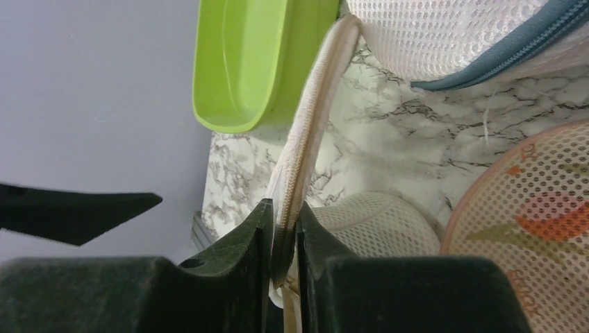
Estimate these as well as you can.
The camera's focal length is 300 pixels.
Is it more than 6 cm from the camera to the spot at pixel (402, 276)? no
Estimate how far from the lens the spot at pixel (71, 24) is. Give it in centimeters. The camera is 50.8 cm from the spot at pixel (71, 24).
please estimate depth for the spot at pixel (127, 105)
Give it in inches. That's 23.0 in.
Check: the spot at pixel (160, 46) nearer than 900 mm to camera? yes
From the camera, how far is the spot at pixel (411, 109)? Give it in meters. Its depth is about 0.247 m.
